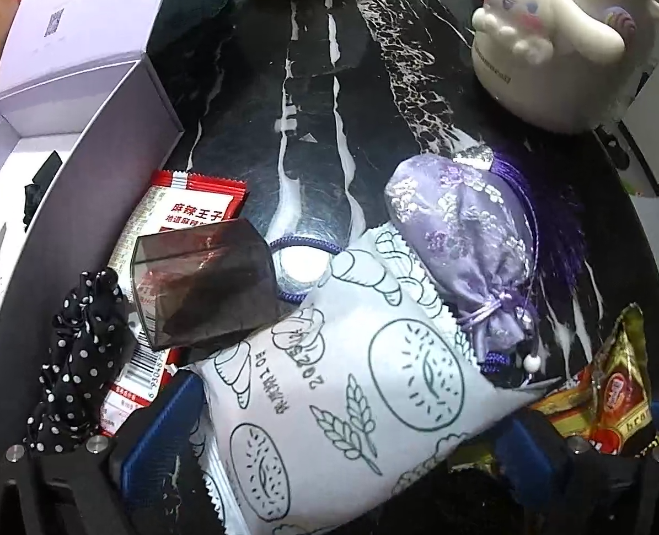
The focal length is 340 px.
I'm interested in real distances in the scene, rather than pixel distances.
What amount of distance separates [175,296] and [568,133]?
210 mm

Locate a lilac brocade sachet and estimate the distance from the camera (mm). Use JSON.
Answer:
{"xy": [460, 241], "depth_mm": 99}

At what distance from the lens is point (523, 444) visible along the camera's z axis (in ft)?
0.23

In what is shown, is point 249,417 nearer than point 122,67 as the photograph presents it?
Yes

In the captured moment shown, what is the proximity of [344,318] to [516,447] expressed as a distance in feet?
0.20

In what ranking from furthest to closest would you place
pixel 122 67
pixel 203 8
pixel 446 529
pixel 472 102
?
pixel 203 8, pixel 472 102, pixel 122 67, pixel 446 529

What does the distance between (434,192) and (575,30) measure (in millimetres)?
94

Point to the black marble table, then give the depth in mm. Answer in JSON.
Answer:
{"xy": [322, 98], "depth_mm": 180}

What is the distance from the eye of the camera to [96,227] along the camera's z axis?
12.9cm

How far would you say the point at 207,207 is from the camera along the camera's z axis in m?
0.15

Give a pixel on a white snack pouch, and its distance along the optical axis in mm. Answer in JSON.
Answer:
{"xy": [344, 401], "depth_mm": 77}

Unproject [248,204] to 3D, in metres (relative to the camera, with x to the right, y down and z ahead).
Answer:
(-0.038, -0.029, 0.153)

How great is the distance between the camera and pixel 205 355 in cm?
12.6

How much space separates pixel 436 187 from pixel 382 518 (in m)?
0.12

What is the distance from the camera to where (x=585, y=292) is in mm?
126

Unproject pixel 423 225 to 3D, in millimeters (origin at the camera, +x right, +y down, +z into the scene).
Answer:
(28, -13, 101)

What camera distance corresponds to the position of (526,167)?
0.506 feet

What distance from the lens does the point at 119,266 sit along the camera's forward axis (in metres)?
0.14

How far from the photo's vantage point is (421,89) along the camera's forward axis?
7.09 inches

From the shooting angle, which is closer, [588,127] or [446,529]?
[446,529]
